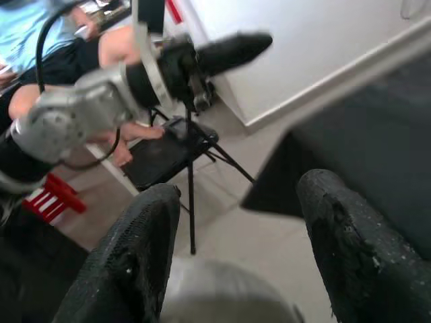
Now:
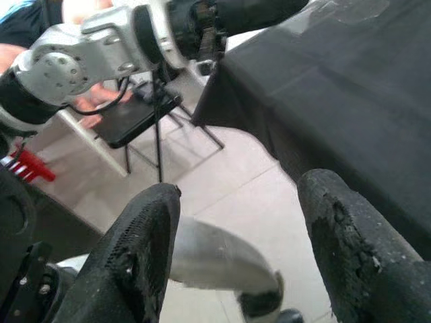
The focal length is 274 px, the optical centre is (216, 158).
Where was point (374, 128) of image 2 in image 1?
out of view
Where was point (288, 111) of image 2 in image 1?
hidden
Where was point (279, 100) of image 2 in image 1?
hidden
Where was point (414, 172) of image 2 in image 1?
out of view
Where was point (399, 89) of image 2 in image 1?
out of view
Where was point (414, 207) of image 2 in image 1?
out of view
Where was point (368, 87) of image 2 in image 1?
out of view
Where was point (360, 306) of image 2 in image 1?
on the gripper
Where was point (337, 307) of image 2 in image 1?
on the gripper
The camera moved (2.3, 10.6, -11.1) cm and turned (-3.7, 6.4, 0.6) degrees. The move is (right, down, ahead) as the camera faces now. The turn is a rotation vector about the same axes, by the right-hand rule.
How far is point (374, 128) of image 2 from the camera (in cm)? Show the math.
Match in image 1: out of view, so can't triangulate
Estimated depth: about 25.3 cm
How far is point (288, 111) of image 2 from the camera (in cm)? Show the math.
Match in image 1: hidden, so can't triangulate
Estimated depth: about 31.3 cm
